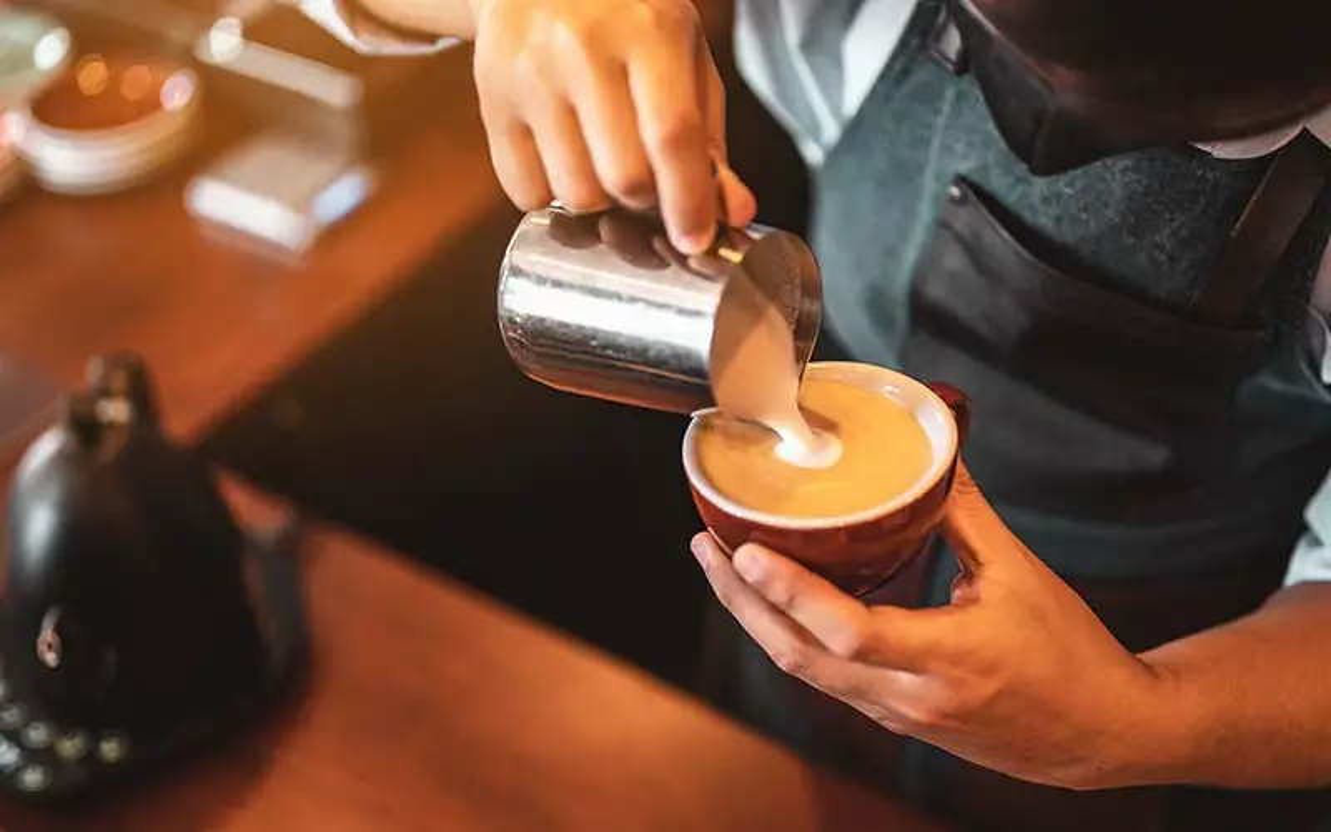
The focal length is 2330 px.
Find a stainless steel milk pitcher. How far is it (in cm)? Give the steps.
Pixel: (643, 305)
Edge pixels: (499, 308), (819, 298)
Apparent size = √((819 − 499)² + (308 − 298)²) = 320 px
True size ≈ 11.6 cm
Depth = focal length × true size ÷ apparent size = 2330 × 11.6 ÷ 320 = 84.5 cm
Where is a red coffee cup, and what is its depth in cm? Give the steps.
Pixel: (860, 531)
Edge pixels: (727, 551), (967, 428)
Apparent size = √((967 − 727)² + (551 − 428)²) = 270 px
True size ≈ 9.9 cm
Depth = focal length × true size ÷ apparent size = 2330 × 9.9 ÷ 270 = 85.4 cm
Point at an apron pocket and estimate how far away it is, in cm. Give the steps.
Pixel: (1070, 370)
Edge pixels: (920, 267), (1220, 473)
Apparent size = √((1220 − 920)² + (473 − 267)²) = 364 px
True size ≈ 16.4 cm
Depth = focal length × true size ÷ apparent size = 2330 × 16.4 ÷ 364 = 105.0 cm
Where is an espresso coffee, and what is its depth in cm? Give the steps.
Pixel: (832, 486)
Edge pixels: (699, 468), (929, 445)
Apparent size = √((929 − 699)² + (468 − 445)²) = 231 px
True size ≈ 8.9 cm
Depth = focal length × true size ÷ apparent size = 2330 × 8.9 ÷ 231 = 89.8 cm
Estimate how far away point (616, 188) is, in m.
0.854
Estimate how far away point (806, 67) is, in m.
1.129
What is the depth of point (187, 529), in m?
1.073
